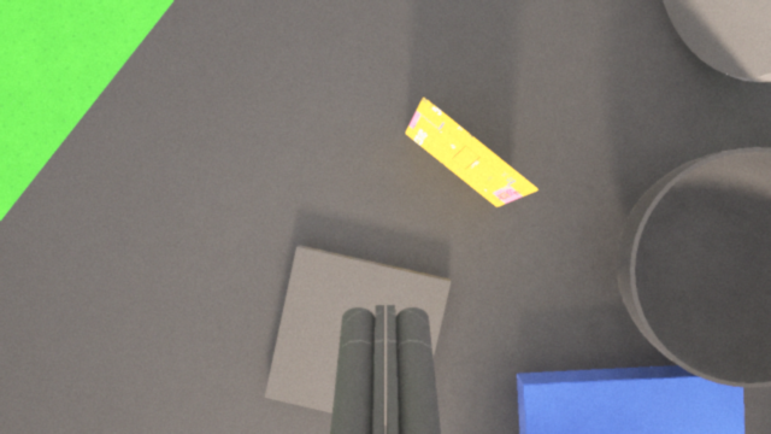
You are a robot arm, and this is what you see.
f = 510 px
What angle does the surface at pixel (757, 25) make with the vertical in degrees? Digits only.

0

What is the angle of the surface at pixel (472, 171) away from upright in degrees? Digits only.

12

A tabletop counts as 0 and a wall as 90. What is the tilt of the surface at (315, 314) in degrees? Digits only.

0

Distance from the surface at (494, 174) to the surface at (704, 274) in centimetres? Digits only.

12.0

